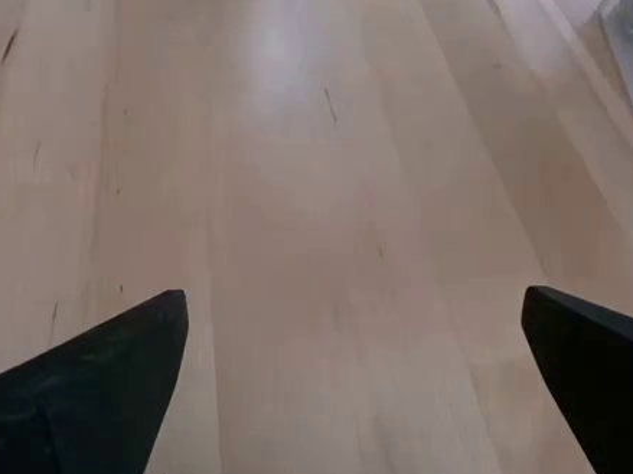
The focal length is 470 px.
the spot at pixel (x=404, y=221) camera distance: 0.209 m
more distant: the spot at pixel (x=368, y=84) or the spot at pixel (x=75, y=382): The spot at pixel (x=368, y=84)
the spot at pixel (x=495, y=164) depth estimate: 0.232 m
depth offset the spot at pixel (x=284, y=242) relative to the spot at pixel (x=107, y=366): 0.125 m
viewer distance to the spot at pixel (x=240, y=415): 0.160 m
